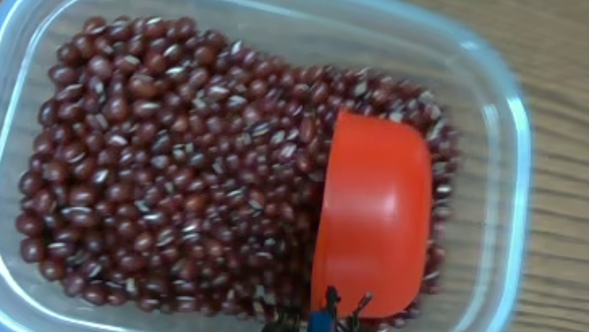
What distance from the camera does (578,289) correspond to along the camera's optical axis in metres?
0.235

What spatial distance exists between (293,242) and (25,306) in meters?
0.080

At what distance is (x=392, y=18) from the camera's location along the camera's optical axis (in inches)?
6.26

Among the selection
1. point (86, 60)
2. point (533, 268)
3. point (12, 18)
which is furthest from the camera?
point (533, 268)

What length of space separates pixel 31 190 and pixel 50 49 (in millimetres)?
40

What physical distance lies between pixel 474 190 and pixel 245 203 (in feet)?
0.254

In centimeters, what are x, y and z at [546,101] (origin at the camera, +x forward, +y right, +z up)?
(24.8, 12.4, 3.2)

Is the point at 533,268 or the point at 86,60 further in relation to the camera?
the point at 533,268

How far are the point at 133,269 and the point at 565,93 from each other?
0.700 ft

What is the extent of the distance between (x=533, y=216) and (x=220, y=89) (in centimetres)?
15.6

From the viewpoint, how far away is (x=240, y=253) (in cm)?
17.7

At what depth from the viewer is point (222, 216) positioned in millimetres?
176

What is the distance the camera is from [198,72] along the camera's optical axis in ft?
0.573

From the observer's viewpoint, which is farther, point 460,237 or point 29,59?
point 460,237

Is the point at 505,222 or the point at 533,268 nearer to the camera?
the point at 505,222

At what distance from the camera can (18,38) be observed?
142mm

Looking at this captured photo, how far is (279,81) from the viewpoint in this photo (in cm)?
18.5

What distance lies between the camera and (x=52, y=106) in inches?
6.30

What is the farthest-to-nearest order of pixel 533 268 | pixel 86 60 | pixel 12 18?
pixel 533 268, pixel 86 60, pixel 12 18

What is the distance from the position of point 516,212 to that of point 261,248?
0.083 metres

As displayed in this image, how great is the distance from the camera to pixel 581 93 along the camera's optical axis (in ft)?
0.827

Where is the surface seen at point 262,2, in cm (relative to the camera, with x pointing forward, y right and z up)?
(15.9, -0.9, 4.9)

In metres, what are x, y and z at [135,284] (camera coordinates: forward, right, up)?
(0.168, -0.049, -0.037)
